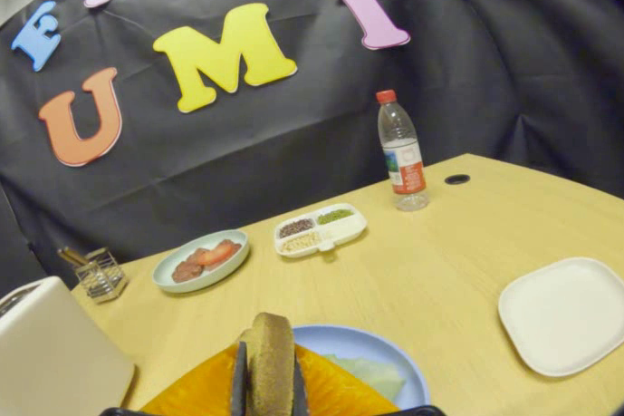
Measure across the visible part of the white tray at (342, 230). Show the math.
Actual span: about 16.7 cm
Edges: (274, 246), (363, 216)
Apparent span = sqrt((363 - 274)^2 + (246 - 216)^2) = 94 px
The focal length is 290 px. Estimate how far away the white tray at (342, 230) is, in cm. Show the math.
Distance from the camera = focal length * actual span / apparent span = 290 * 16.7 / 94 = 51.5 cm
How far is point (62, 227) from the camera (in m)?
0.78
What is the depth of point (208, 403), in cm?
8.2
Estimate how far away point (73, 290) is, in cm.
69.6
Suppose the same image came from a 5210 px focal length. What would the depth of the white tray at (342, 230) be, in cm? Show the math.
Distance from the camera = focal length * actual span / apparent span = 5210 * 16.7 / 94 = 925.6 cm
